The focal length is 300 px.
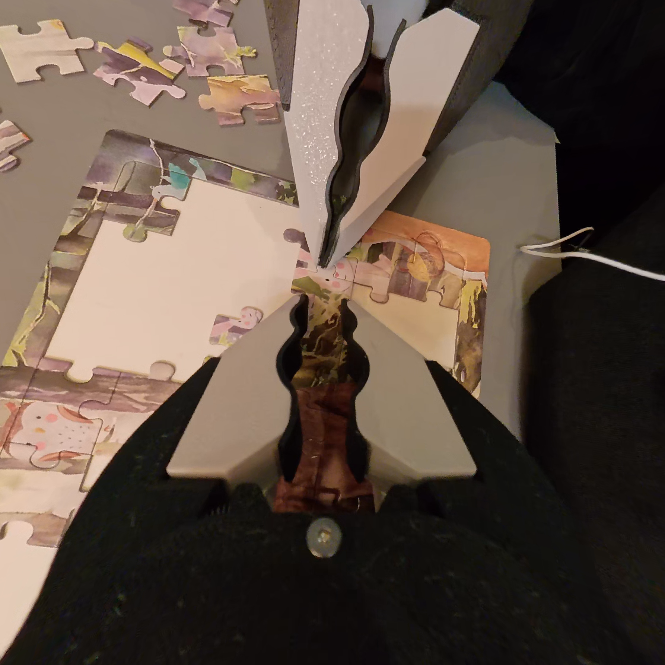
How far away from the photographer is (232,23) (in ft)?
0.589

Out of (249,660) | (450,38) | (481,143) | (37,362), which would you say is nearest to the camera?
(249,660)

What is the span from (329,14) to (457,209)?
0.387ft

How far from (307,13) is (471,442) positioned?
144 mm

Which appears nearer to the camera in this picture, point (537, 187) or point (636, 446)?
point (636, 446)

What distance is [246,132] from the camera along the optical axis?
0.547 feet

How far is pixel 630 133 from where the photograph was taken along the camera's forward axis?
20.5 centimetres

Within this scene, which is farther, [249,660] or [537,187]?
[537,187]

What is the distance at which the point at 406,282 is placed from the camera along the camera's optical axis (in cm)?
16.7

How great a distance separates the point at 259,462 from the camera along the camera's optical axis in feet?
0.216

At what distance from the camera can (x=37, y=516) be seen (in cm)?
11.4

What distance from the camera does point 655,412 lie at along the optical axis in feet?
0.420

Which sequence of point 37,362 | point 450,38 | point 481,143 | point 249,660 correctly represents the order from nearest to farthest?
point 249,660 → point 450,38 → point 37,362 → point 481,143

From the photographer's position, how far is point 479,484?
0.205ft

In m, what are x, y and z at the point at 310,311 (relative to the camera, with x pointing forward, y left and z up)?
(0.152, 0.011, 0.011)

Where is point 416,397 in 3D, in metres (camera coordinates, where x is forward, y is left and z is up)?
(0.082, -0.023, -0.018)

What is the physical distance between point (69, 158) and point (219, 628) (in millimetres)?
197

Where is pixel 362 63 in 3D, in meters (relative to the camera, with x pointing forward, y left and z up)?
(0.108, -0.011, 0.096)

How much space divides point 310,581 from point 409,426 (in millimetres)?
39

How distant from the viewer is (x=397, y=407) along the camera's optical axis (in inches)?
3.12

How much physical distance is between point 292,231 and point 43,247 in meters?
0.113

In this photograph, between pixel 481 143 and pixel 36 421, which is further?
pixel 481 143

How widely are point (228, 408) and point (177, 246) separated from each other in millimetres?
104
